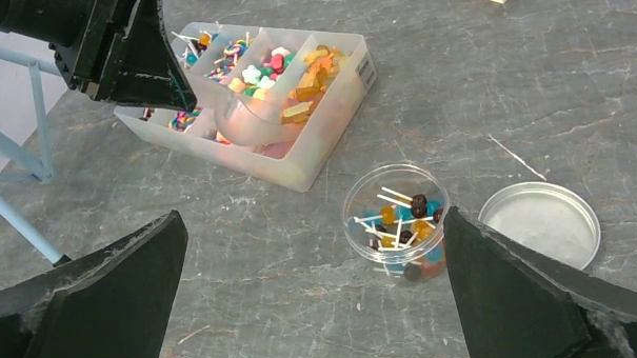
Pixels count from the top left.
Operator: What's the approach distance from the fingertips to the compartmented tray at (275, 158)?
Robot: 218 millimeters more.
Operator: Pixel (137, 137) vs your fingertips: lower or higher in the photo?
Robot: Pixel (137, 137) is higher in the photo.
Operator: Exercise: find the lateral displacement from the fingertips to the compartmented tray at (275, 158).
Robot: About 41 millimeters to the left, I think.
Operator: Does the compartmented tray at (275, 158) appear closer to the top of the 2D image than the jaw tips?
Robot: Yes.
